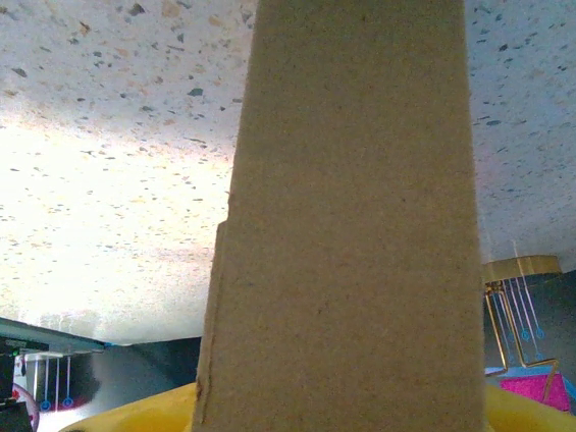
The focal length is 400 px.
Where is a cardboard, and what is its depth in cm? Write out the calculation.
Location: (341, 376)
Opposite edges: (218, 244), (477, 243)
Span in pixels = √((477 − 218)² + (244 − 243)²) = 259 px
Physical span ≈ 4.2 cm
Depth = focal length × physical span / span in pixels = 400 × 4.2 / 259 = 6.5 cm
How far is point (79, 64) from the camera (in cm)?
9.4
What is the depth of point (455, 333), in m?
0.061
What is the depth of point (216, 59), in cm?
9.9
